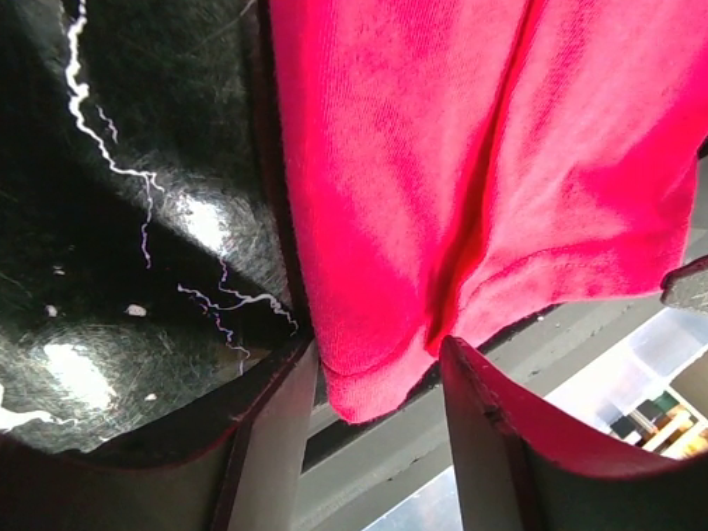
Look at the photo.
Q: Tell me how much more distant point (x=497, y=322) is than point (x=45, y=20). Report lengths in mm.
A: 107 mm
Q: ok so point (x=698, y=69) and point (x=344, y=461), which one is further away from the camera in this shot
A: point (x=344, y=461)
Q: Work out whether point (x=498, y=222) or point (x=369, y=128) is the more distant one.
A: point (x=498, y=222)
